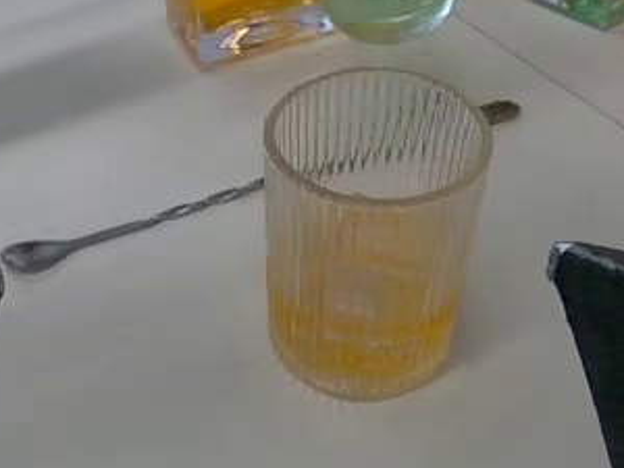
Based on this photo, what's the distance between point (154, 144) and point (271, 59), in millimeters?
Roughly 95 millimeters
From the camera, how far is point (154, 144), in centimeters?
Roughly 39.5 centimeters
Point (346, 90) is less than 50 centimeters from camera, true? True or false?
True
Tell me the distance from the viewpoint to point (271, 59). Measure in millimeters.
Roughly 453 millimeters
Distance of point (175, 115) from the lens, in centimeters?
Roughly 41.3 centimeters
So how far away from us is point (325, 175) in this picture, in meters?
Roughly 0.296 meters
